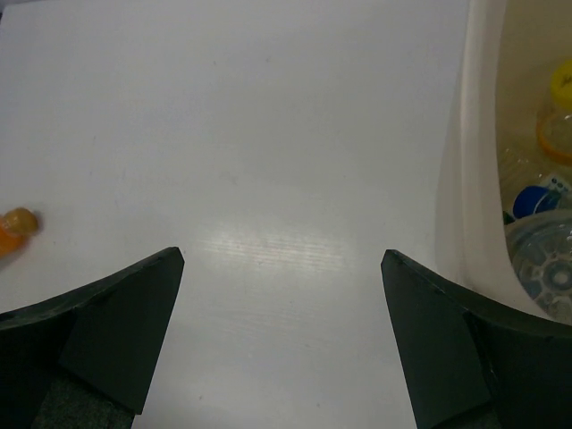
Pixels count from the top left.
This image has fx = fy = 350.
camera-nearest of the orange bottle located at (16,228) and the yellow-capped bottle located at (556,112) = The yellow-capped bottle.
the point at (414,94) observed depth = 40.5 cm.
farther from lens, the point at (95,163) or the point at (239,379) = The point at (95,163).
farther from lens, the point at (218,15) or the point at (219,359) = The point at (218,15).
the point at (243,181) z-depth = 45.2 cm.
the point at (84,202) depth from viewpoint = 52.8 cm.
